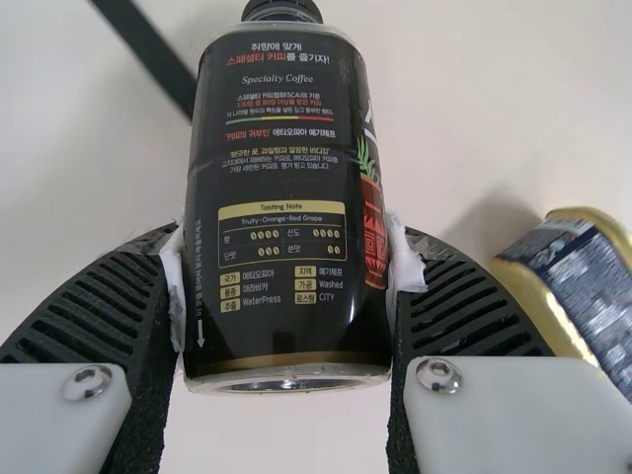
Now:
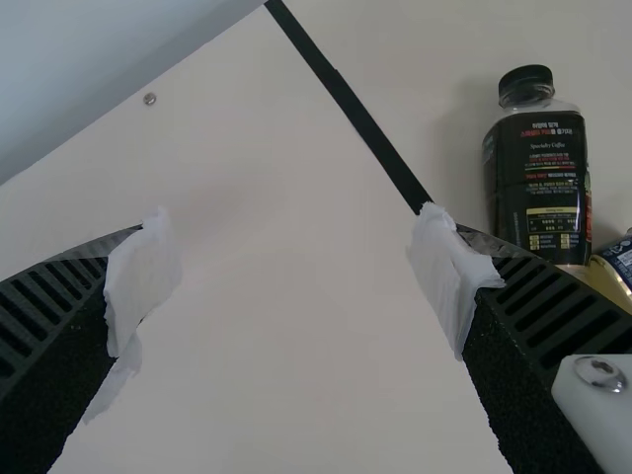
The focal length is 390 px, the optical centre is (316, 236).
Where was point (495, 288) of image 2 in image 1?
on the gripper
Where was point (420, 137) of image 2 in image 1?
hidden
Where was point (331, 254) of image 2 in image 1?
hidden
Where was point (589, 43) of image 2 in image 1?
out of view
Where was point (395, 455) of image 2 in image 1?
out of view
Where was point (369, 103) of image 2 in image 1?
[160, 23]
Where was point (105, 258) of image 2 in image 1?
on the gripper
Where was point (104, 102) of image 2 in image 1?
out of view
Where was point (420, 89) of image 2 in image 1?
out of view
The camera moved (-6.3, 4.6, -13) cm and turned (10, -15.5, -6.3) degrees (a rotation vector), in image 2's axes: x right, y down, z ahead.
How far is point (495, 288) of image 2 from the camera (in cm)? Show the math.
Same point in image 1: it moves with the camera, so can't triangulate
Estimated depth ≈ 8.3 cm
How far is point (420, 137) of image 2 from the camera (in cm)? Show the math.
Same point in image 1: hidden, so can't triangulate
Estimated depth ≈ 35.8 cm
